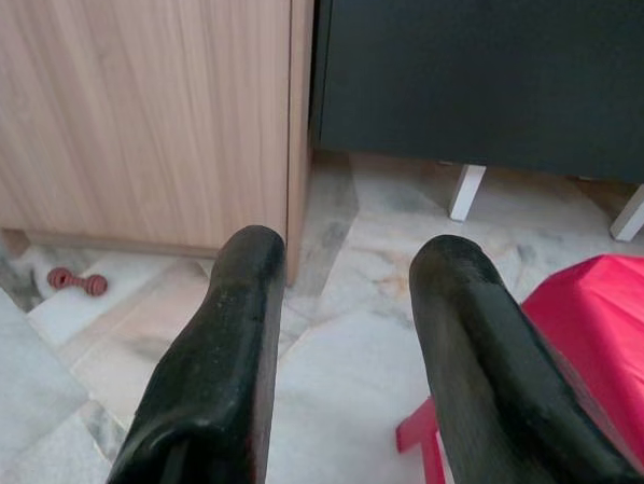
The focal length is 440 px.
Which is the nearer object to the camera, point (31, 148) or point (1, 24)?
point (1, 24)

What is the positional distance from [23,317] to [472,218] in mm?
947

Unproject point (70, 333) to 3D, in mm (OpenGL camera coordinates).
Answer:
(-428, -156, -738)

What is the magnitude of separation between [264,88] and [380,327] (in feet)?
1.523

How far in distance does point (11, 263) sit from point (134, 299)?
265 mm

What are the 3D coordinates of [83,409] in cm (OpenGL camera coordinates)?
(-36.0, -25.2, -65.3)

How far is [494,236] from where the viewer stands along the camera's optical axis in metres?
1.014

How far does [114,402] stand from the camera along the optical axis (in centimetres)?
66.3

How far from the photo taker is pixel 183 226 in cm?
75.4

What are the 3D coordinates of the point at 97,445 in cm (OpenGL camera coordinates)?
(-32.1, -29.1, -61.9)

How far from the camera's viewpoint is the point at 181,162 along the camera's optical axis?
0.657 m

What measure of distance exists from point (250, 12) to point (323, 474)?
61.0 centimetres

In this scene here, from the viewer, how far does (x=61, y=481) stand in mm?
587

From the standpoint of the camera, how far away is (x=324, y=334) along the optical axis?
30.83 inches

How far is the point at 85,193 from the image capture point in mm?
713

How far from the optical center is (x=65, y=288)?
2.624 feet

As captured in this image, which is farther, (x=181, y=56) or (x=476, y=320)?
(x=181, y=56)

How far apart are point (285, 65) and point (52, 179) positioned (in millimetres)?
434

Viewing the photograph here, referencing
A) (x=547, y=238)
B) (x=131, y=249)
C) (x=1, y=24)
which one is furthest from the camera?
(x=547, y=238)

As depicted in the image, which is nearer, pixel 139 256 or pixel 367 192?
pixel 139 256

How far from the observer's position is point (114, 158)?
26.00 inches

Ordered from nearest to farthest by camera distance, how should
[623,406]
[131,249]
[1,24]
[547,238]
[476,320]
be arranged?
[476,320], [623,406], [1,24], [131,249], [547,238]

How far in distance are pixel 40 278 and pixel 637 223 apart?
4.125 feet
